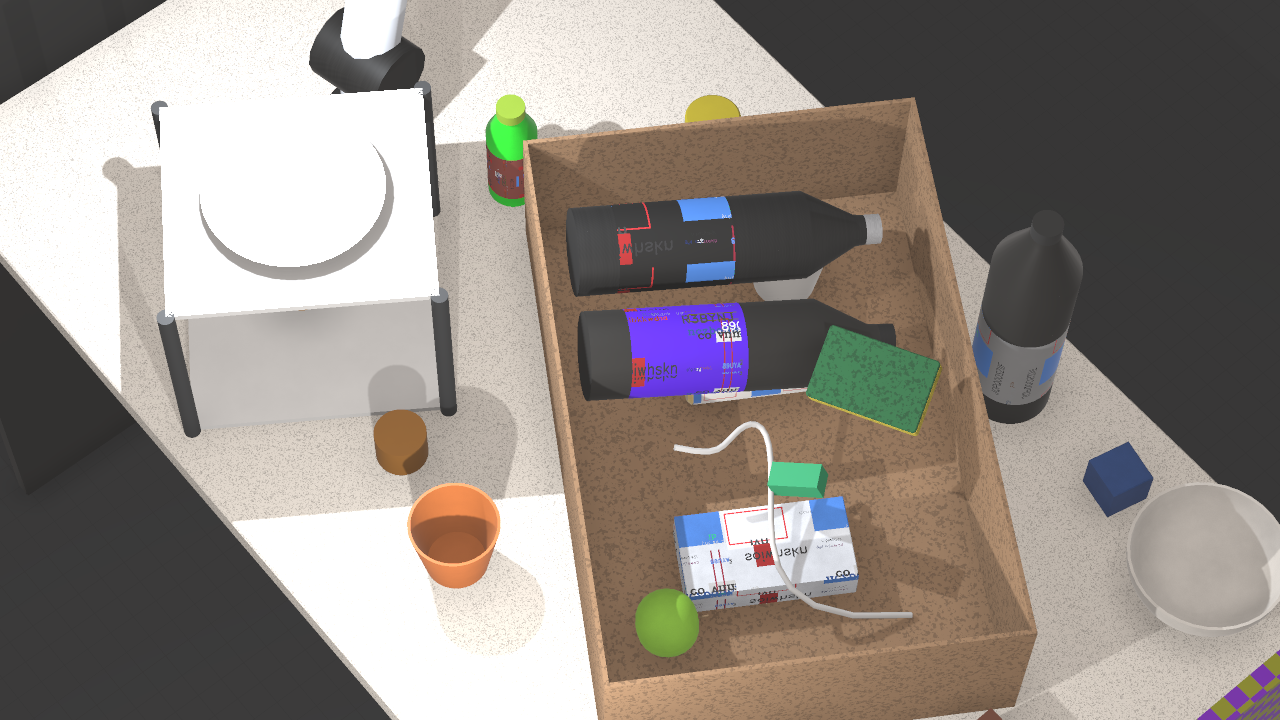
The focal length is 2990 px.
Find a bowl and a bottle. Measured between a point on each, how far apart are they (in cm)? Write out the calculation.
Bowl: at (1205, 559), depth ≈ 295.8 cm
Bottle: at (708, 241), depth ≈ 292.8 cm
Difference across the image ≈ 58.4 cm
Depth difference = 295.8 − 292.8 = 3.0 cm
Straight-line distance = √(difference across the image² + depth difference²) = √(58.4² + 3.0²) = 58.5 cm
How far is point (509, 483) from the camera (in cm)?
299.2
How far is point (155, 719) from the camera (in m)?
3.695
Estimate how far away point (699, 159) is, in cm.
306.1
